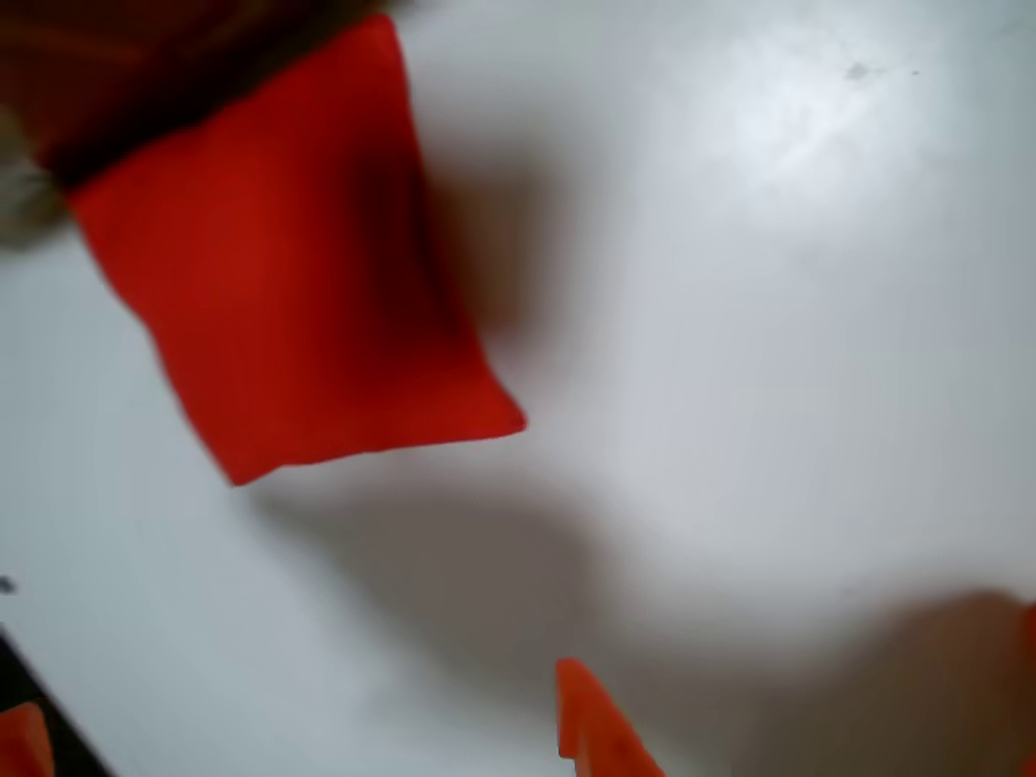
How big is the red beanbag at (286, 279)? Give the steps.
Physical span ≈ 8.1 cm
Edges: (229, 107), (344, 454)
Span in pixels = √((344 - 229)² + (454 - 107)²) = 366 px
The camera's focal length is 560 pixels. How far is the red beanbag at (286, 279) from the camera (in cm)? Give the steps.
Distance from the camera = focal length × physical span / span in pixels = 560 × 8.1 / 366 = 12.4 cm
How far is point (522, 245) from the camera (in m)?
0.12
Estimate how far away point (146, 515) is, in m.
0.17
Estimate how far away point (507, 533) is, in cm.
14.5
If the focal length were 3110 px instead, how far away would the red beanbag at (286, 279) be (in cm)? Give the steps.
Distance from the camera = focal length × physical span / span in pixels = 3110 × 8.1 / 366 = 68.8 cm
